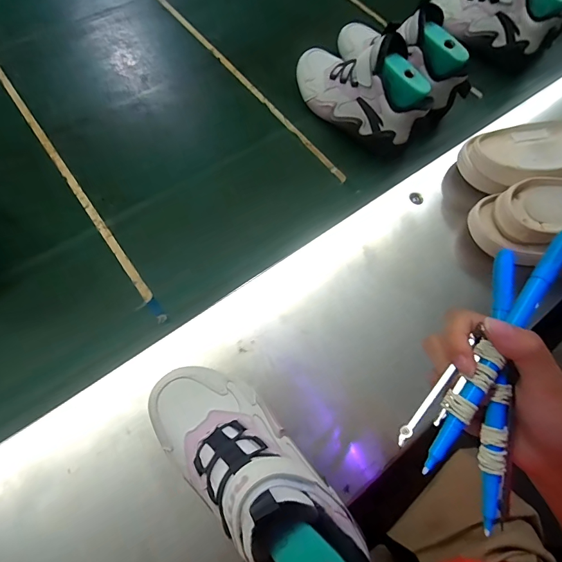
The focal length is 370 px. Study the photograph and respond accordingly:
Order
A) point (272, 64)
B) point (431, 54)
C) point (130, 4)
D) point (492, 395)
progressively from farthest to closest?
point (130, 4) → point (272, 64) → point (431, 54) → point (492, 395)

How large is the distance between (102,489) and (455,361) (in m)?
0.317

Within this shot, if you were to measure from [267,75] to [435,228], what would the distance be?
0.362m

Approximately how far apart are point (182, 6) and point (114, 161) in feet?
1.210

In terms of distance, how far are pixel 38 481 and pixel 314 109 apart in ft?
1.858

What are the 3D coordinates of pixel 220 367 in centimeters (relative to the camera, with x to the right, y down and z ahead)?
(-6.2, 8.9, 37.7)

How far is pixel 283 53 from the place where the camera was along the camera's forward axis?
1.965 ft

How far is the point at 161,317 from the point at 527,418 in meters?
0.354

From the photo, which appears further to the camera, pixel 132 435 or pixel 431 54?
pixel 431 54

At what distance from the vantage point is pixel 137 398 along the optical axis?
36.3 centimetres

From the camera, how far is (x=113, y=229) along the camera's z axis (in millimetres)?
469

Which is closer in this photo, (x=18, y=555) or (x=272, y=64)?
(x=18, y=555)

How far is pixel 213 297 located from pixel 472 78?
1.922 feet

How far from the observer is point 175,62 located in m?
0.599

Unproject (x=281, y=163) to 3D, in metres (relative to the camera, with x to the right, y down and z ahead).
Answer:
(0.000, -0.166, 0.518)

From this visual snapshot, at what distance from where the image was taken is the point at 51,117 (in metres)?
0.541

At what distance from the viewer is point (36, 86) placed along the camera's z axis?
0.563 metres

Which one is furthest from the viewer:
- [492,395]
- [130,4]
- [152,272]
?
[130,4]

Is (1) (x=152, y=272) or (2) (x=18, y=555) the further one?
(1) (x=152, y=272)

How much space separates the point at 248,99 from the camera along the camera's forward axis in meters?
0.573

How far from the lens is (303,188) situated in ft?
1.657

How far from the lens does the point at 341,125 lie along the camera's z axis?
552 millimetres

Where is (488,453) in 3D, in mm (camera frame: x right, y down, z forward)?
(123, 103, 218)
